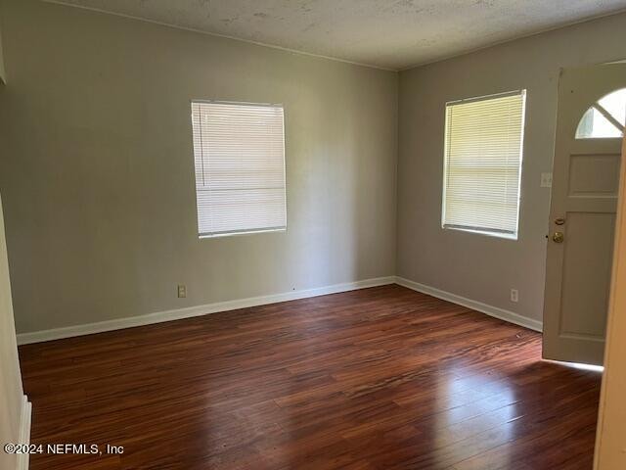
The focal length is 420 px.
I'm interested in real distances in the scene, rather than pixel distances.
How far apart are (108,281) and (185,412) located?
5.68 ft

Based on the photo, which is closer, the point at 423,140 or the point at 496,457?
the point at 496,457

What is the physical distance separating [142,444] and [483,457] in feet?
5.64

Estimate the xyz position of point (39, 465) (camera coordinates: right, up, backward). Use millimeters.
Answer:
(-1303, -1098, -2012)

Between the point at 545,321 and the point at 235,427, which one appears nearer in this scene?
the point at 235,427

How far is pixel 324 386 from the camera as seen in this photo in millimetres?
2766

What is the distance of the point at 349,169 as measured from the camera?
15.9 ft

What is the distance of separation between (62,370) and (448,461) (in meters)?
2.60

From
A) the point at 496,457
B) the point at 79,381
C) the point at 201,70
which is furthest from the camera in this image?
the point at 201,70

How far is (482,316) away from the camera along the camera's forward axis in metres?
4.08

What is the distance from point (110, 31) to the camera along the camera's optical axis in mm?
3436

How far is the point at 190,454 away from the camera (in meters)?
2.10

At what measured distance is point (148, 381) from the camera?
9.30 feet

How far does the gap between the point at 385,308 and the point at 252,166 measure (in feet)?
6.49

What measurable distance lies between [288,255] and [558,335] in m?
2.59

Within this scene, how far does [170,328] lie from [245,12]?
2712mm

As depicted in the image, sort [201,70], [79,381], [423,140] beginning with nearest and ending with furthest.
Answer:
[79,381] → [201,70] → [423,140]

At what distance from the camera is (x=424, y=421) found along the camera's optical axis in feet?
7.74

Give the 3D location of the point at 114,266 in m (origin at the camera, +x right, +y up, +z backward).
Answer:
(-1.74, -0.28, -3.70)

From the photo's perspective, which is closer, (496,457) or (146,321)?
(496,457)

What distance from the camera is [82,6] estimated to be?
10.8 feet

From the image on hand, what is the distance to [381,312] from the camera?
4.21m

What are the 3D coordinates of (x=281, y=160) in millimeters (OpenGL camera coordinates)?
(-330, 777, -4383)
